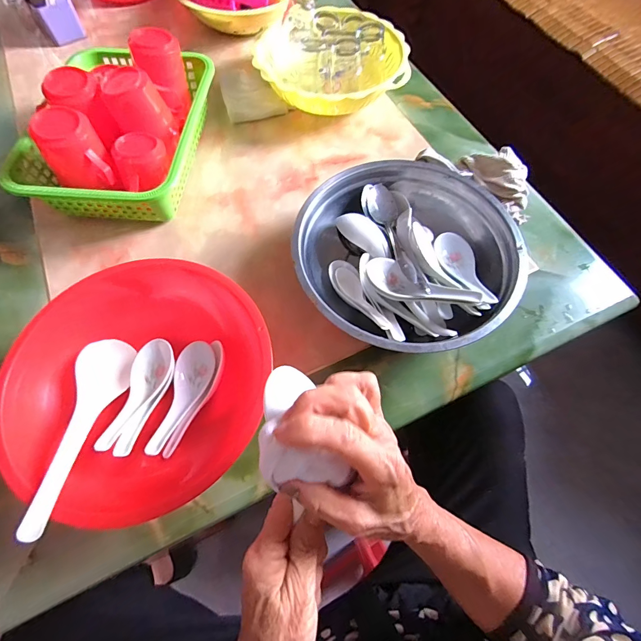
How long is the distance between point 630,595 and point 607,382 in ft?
2.06

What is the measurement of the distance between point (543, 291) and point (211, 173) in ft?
1.64

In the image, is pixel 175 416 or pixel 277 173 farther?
pixel 277 173

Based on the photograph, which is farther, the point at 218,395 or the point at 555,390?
the point at 555,390

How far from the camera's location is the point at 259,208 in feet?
1.73

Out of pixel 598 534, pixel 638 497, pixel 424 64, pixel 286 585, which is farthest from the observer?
pixel 424 64

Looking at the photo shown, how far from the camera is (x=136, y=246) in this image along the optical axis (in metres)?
0.50

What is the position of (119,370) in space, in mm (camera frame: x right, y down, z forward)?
(-225, 55, 404)

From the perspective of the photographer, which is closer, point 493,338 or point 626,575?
point 493,338

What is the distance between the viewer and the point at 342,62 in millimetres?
593

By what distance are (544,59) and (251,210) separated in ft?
2.79

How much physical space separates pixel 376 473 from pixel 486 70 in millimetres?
1209

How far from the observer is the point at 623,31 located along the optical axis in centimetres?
78.5

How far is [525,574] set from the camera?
0.932 ft

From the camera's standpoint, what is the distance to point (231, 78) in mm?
623

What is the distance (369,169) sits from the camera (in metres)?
0.47

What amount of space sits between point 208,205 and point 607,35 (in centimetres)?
92.7

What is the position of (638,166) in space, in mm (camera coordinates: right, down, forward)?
(644, -311, 734)

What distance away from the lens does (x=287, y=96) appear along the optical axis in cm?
56.8

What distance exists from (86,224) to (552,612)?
0.66 metres

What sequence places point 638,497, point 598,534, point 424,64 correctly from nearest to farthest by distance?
point 638,497 → point 598,534 → point 424,64

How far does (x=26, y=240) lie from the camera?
502 millimetres

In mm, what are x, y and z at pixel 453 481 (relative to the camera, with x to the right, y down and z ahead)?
(173, 208, 469)
